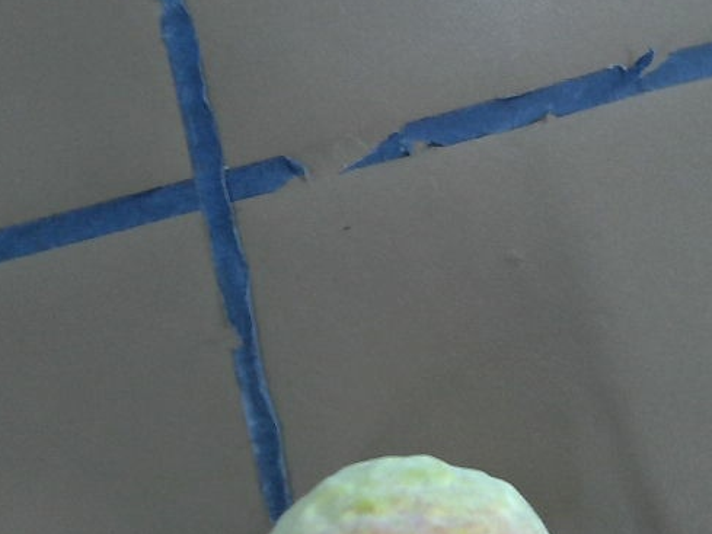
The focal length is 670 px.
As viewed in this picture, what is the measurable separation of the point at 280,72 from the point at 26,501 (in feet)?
0.48

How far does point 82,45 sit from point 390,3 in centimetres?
9.7

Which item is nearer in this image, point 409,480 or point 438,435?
point 409,480

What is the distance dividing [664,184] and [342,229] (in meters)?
0.09

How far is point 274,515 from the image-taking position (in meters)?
0.19

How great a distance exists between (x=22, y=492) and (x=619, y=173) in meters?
0.20

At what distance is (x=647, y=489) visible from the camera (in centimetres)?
18.1

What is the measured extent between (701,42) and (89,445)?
213 mm

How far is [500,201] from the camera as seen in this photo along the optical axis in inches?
7.57

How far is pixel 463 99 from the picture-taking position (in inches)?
7.71

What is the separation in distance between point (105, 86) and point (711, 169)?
18.1 cm

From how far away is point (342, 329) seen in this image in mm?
195

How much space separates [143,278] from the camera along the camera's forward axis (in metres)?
0.20

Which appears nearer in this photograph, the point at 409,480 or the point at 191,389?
the point at 409,480

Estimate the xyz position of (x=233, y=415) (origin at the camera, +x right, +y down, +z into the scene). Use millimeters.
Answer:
(-35, 43, 196)

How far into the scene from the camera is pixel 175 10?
0.21 metres

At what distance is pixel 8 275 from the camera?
0.21 meters

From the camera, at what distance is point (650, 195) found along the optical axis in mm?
187

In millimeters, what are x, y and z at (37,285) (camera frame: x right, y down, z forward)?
(-96, 6, 207)

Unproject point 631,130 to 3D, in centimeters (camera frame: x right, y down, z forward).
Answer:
(7.9, -3.9, 18.9)

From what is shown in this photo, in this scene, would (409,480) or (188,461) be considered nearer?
(409,480)
